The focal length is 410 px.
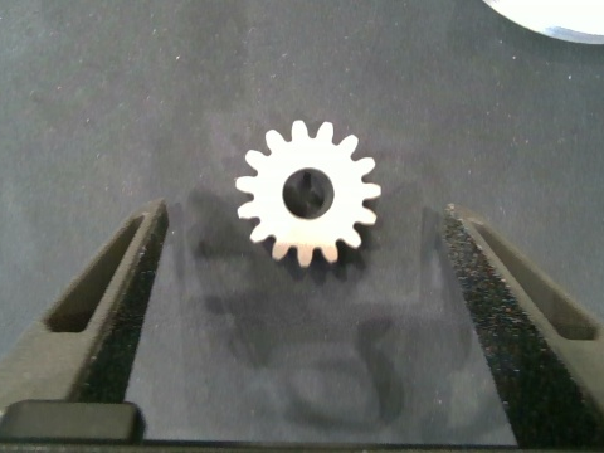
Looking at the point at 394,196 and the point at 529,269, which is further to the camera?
the point at 394,196

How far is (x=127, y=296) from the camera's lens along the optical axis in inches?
3.39

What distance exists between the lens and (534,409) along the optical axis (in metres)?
0.084

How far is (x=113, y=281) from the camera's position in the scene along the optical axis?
0.086 m

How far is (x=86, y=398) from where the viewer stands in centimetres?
6.5

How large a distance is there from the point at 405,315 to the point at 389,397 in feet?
0.105

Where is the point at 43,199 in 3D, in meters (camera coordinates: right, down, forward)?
(-0.091, -0.009, 0.136)

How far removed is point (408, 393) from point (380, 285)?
43mm

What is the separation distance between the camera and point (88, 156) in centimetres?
13.6

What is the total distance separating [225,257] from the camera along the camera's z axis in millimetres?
145

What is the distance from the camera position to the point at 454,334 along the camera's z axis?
0.157m

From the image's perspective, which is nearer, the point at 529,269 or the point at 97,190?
the point at 529,269

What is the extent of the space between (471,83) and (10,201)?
0.168m

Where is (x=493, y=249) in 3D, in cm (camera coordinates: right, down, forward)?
(4.9, 0.6, 10.8)

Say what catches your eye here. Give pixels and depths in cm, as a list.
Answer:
- loose gear [307,193]: 14.5 cm

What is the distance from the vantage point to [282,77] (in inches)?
5.55

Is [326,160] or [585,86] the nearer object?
[326,160]

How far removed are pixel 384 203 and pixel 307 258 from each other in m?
0.042
